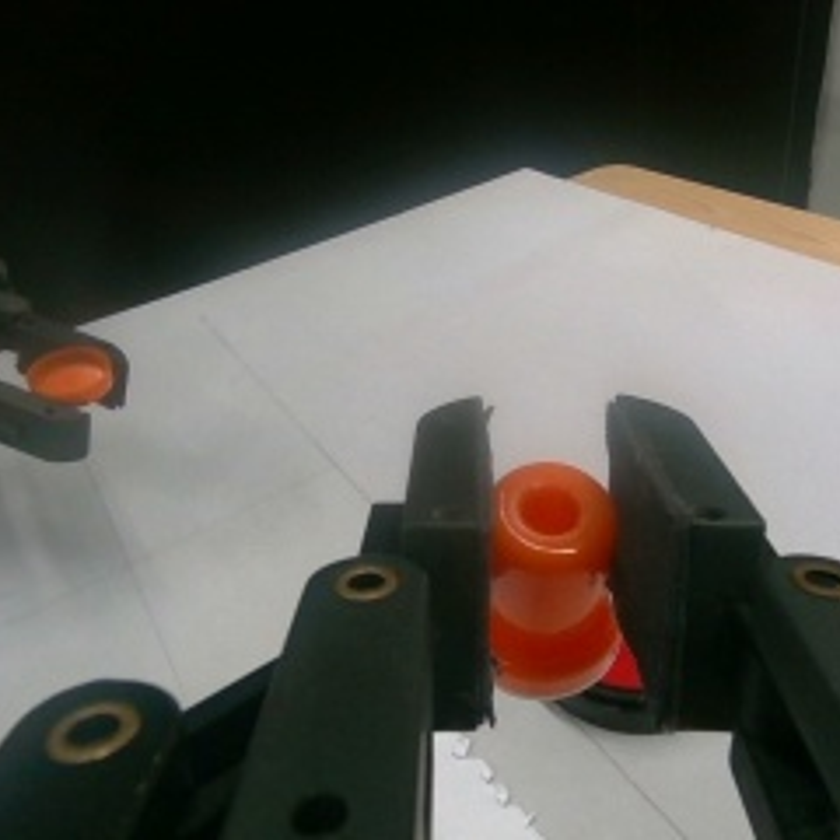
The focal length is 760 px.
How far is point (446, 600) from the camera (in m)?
0.076
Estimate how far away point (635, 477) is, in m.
0.088
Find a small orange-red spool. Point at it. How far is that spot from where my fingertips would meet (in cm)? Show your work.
Where the fingertips would meet: pixel (542, 463), depth: about 11.2 cm
Small orange-red spool: pixel (551, 621), depth: about 9.6 cm
Forward = object depth - fingertip depth = 9.6 - 11.2 = -1.6 cm
Right of the fingertips: about 0.0 cm
Down from the fingertips: about 1.9 cm
Distance = sqrt(forward^2 + right^2 + down^2) = sqrt((-1.6)^2 + 0.0^2 + 1.9^2) = 2.5 cm
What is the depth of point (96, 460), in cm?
36.4
